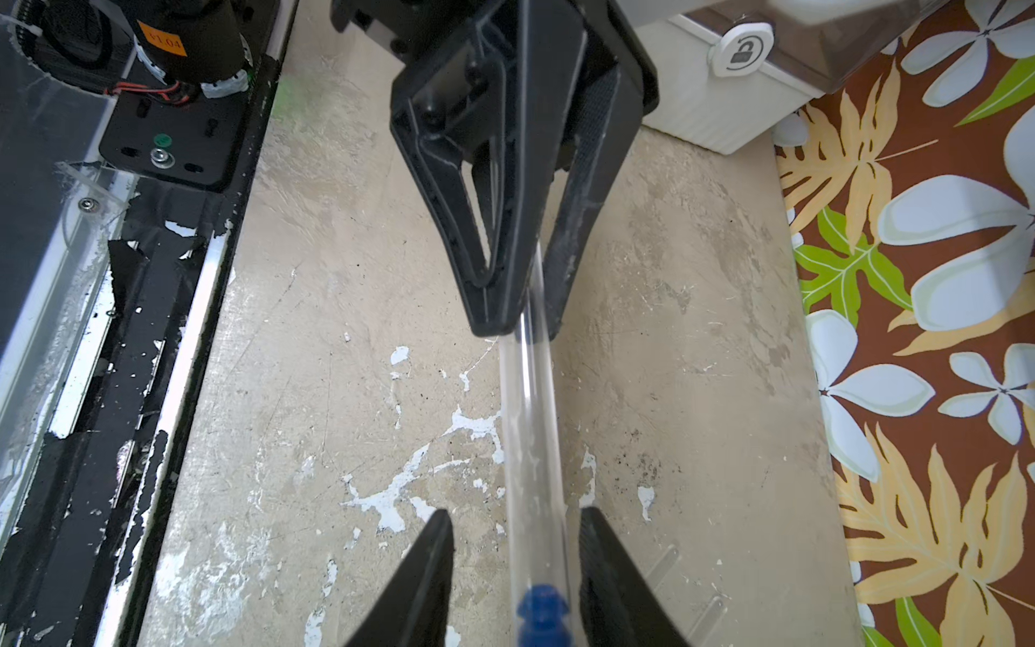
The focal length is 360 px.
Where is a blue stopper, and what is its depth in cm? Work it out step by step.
Position in the image: (539, 612)
Edge pixels: (518, 616), (566, 615)
Size in the image = √((566 − 518)² + (616 − 615)²) = 48 px
True size ≈ 1.1 cm
Depth = focal length × true size ÷ size in the image = 360 × 1.1 ÷ 48 = 8.3 cm
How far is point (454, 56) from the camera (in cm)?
9.8
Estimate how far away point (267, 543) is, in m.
0.24
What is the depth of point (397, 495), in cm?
27.8
